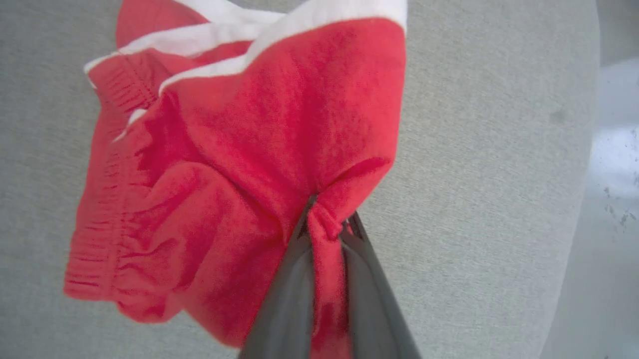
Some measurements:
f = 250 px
In this picture, how far from the camera is the gathered waistband at [95, 239], in centimetres? Roughly is fine. Reply in plain English.
Answer:
It's roughly 12 centimetres from the lens.
I need to know: is point [486, 116] over 35 centimetres from the camera? (yes/no)
Answer:
No
Quick one: point [141, 200] or point [579, 43], which is farther out from the camera? Reply in plain English.
Answer:
Point [579, 43], by depth.
Answer this for the image: point [68, 324] closer to the camera than point [574, 237]? (yes/no)
Answer:
Yes
